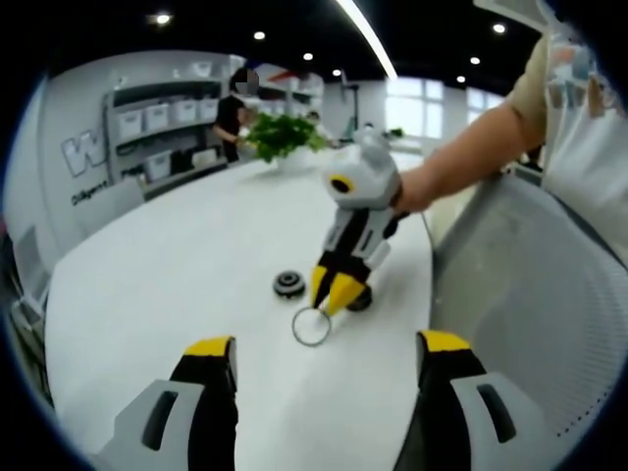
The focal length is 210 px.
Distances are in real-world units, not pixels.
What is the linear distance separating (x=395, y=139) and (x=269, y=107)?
2.49m

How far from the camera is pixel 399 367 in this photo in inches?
6.90

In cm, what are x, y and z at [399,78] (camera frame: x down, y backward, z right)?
(-385.1, -360.8, 184.7)

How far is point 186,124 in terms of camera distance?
154.6 cm

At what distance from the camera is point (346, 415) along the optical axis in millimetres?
136

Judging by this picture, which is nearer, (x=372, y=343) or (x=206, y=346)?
(x=206, y=346)

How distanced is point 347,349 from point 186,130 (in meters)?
2.91

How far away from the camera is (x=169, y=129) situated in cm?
141.3

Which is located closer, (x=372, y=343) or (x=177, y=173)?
(x=372, y=343)

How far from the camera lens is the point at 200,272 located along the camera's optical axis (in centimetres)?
31.6

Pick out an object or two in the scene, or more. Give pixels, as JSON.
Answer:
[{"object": "thin black rubber ring", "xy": [310, 344]}]

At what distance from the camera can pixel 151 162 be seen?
1.50 meters

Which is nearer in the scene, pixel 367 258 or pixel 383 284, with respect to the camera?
pixel 367 258

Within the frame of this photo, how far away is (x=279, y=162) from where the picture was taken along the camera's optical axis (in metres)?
0.89

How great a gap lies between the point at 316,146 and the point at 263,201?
0.42 m

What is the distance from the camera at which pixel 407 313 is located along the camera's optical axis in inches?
9.35

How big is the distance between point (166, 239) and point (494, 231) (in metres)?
0.68

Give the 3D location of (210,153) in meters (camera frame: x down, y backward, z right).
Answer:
(-1.076, -2.149, -1.377)
